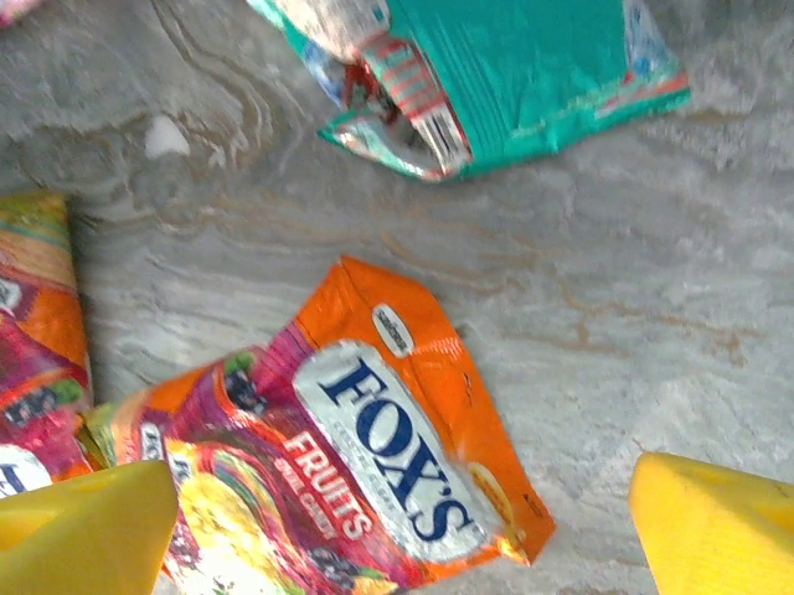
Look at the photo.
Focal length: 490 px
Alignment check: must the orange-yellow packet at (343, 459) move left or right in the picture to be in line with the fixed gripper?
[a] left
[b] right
b
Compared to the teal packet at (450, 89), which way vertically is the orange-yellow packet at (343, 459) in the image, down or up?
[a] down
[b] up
a
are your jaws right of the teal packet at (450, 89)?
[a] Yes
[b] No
b
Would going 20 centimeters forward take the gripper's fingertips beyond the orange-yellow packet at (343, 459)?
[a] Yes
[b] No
a
